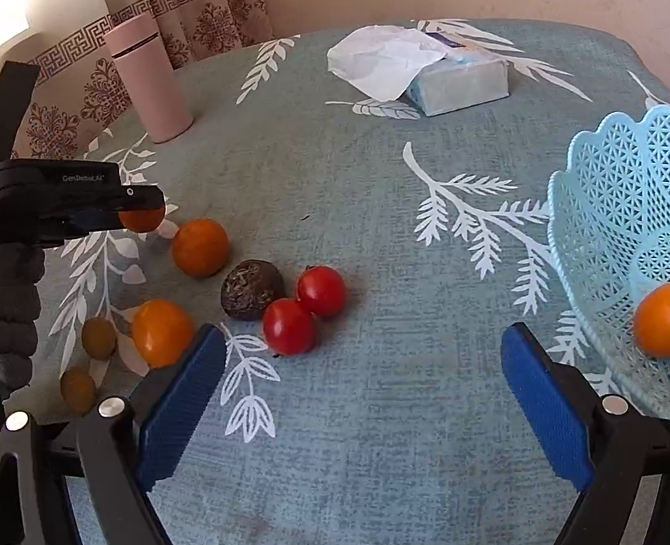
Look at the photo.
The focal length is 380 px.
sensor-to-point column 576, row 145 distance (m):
0.171
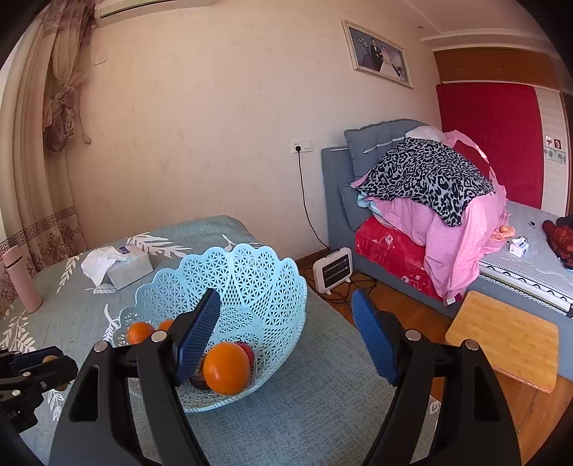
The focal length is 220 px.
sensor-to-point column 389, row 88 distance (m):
1.761
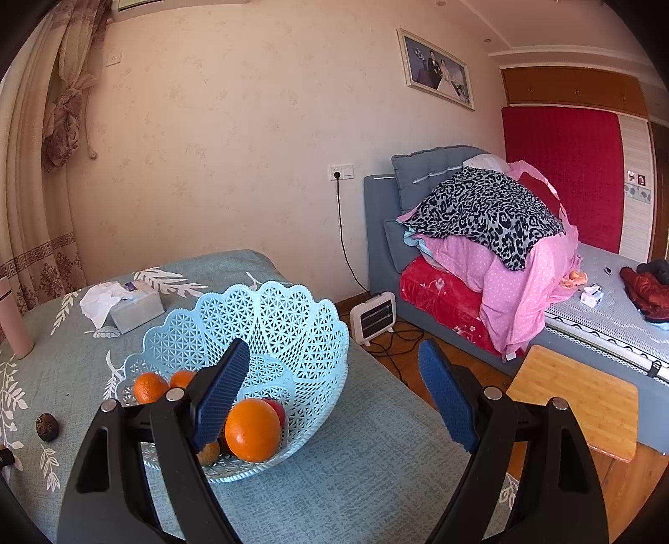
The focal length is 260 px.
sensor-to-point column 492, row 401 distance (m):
0.063
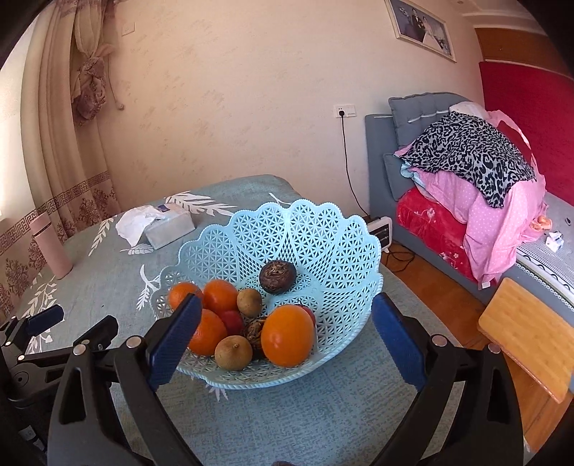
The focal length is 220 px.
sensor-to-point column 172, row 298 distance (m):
0.177
